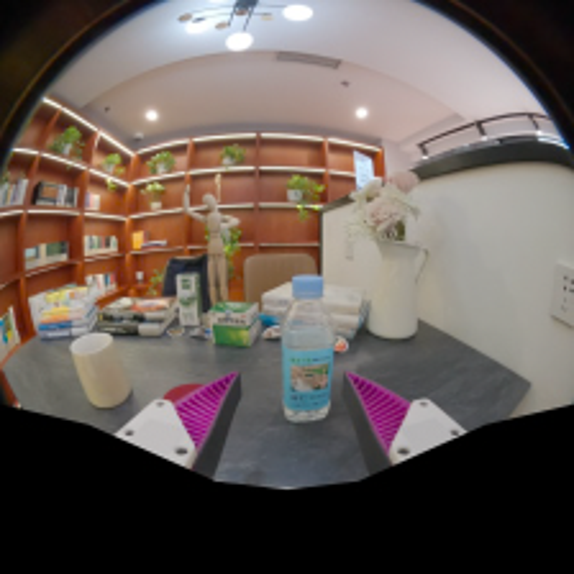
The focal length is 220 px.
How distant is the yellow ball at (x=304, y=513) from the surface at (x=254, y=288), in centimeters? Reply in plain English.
I don't see the yellow ball anywhere in the frame.

What's the 3D distance the surface at (x=278, y=313) to the surface at (x=393, y=152), in centimeters? Reply in plain English.
Straight line: 346.2 cm.

Along the viewing direction, how far away is the surface at (x=137, y=262), in centimeters? Reply in plain English.
Its depth is about 231.4 cm.

What margin of depth does the surface at (x=260, y=267) have over the grey table at (x=283, y=442), in centimeters? Reply in plain English.
Depth difference is 84.6 cm.

